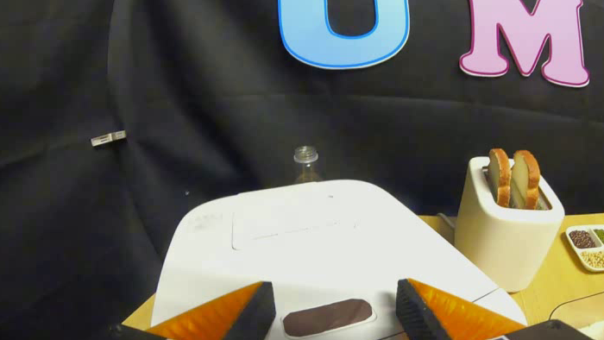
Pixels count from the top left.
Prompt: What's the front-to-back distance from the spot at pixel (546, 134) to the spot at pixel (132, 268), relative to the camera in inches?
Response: approximately 10.3 inches

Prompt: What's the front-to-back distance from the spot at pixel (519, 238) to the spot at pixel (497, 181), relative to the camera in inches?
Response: approximately 1.8 inches

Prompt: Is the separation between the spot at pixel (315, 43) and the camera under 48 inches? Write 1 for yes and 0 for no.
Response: 1

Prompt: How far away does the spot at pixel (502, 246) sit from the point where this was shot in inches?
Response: approximately 10.4 inches

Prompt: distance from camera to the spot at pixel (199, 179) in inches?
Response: approximately 29.6 inches

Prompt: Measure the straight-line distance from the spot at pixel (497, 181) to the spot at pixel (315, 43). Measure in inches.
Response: approximately 17.9 inches

